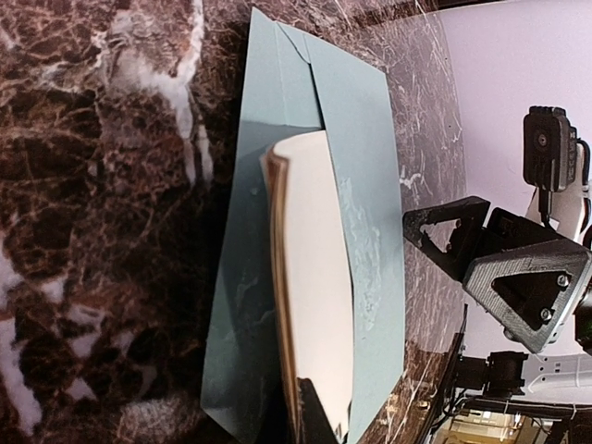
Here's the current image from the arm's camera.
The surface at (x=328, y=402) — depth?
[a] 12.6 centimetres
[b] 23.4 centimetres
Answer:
a
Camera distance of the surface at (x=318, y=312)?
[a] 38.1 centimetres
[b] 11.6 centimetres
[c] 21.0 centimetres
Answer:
b
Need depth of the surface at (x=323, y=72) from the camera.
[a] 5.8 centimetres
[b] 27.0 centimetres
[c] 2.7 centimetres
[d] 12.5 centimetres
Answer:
d
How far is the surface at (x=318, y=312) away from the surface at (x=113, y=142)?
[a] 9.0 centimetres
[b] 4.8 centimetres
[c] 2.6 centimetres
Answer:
a
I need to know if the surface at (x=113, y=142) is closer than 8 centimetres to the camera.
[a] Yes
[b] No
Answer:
a
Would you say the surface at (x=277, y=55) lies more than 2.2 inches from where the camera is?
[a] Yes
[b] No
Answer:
a
